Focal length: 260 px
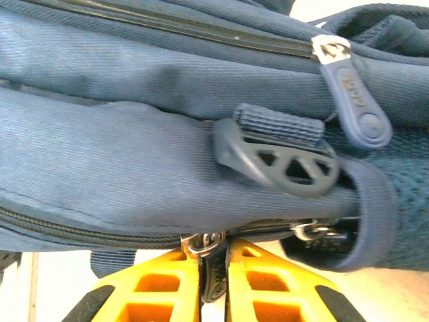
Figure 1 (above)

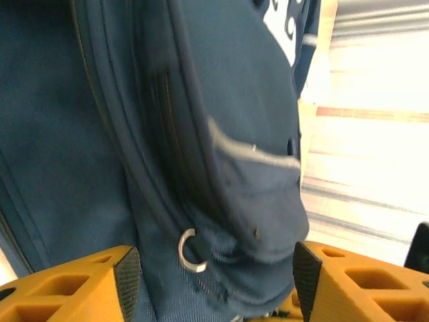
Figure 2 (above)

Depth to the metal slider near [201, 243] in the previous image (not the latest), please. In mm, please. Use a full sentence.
From the lens, the metal slider near [201, 243] in the previous image (not the latest) is about 86 millimeters away.
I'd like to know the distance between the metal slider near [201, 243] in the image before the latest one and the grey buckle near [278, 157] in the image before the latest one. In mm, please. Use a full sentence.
In the real scene, the metal slider near [201, 243] in the image before the latest one and the grey buckle near [278, 157] in the image before the latest one are separated by 37 millimeters, point to point.
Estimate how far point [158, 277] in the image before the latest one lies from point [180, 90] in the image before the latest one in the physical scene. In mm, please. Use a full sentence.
The distance of point [180, 90] in the image before the latest one from point [158, 277] in the image before the latest one is about 55 millimeters.
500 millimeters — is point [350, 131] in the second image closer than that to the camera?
no
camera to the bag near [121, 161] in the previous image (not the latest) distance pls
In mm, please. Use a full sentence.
Seen from the camera, the bag near [121, 161] in the previous image (not the latest) lies at a depth of 72 millimeters.
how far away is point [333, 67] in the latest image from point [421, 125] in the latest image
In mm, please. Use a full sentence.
The 3D distance between point [421, 125] in the latest image and point [333, 67] in the latest image comes to 267 millimeters.
